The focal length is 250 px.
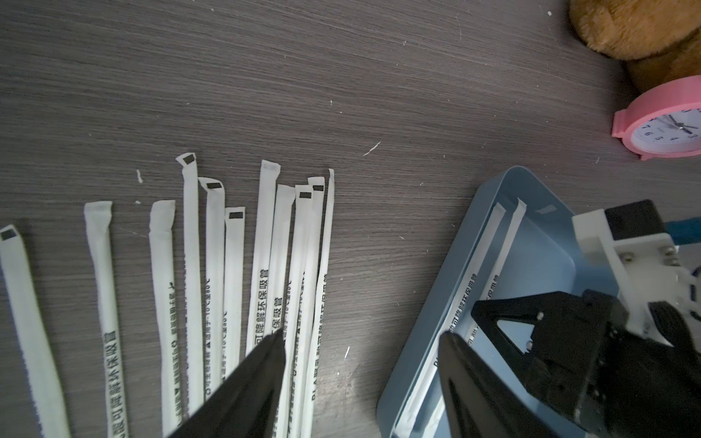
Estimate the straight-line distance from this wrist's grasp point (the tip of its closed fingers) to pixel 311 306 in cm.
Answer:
11.3

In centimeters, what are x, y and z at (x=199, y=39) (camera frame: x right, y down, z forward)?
(-12.8, -13.4, 20.2)

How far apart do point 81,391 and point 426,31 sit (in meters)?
0.411

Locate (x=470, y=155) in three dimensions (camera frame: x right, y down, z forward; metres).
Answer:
(0.130, -0.060, 0.274)

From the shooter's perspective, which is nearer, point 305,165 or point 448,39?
point 305,165

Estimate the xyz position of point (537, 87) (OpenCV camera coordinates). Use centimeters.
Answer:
(24.2, -15.5, 32.5)

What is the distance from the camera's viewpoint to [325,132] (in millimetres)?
225

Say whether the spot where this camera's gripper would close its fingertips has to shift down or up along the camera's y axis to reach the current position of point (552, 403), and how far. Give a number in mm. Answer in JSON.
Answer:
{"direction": "down", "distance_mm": 41}

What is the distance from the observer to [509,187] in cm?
25.9

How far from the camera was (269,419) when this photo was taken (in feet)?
0.270

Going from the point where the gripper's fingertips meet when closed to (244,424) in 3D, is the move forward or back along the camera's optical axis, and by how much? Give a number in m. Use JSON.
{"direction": "back", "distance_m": 0.028}

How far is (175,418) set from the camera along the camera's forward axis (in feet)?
0.539

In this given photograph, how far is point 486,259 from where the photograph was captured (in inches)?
9.90

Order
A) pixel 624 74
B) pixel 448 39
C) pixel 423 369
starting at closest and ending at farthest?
pixel 423 369
pixel 448 39
pixel 624 74

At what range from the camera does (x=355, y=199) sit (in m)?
0.225

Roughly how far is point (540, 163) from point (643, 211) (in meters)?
0.172

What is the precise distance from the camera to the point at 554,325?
149mm

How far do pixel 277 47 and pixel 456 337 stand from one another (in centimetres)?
25.0

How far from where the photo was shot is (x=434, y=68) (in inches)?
10.83

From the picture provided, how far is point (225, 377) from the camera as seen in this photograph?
0.175 metres

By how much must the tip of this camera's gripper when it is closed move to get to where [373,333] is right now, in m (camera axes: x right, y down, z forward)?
(0.016, 0.048, 0.119)

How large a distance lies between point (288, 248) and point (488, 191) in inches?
7.80

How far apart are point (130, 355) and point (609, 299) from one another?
0.294m

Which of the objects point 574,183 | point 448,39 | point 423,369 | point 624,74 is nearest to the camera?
point 423,369

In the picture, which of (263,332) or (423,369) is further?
(423,369)

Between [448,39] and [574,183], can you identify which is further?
[574,183]

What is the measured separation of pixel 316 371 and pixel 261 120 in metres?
0.199
